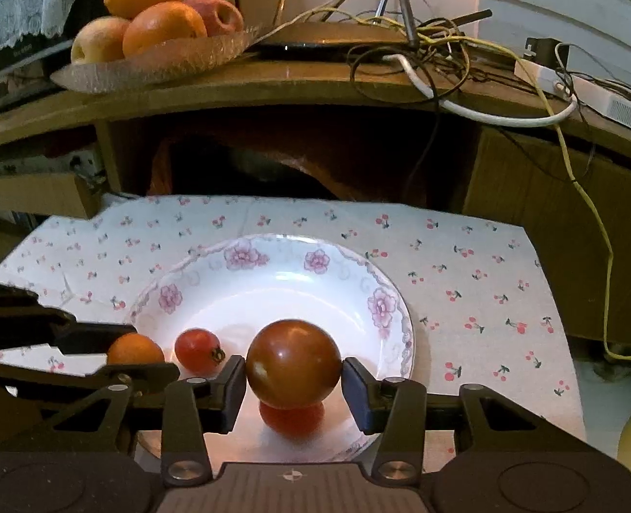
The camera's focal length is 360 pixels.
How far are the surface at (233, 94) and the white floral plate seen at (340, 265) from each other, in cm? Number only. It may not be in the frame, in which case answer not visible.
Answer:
18.2
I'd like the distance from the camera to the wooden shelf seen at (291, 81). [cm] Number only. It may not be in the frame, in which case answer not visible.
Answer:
28.5
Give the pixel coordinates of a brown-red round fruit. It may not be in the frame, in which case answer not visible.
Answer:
(294, 362)
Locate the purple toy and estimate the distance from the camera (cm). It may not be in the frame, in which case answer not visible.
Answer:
not visible
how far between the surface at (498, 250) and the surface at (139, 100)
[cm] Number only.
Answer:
36.8
